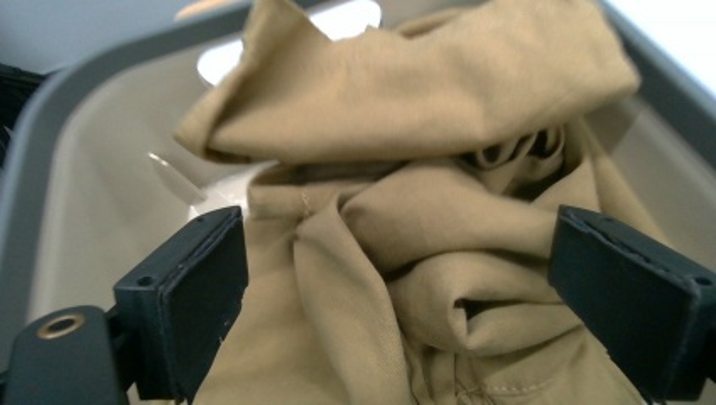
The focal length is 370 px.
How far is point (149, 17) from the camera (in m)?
1.20
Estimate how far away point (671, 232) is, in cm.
10.8
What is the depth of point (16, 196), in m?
0.11
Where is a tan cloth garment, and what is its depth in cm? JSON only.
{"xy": [406, 311], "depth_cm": 11.3}
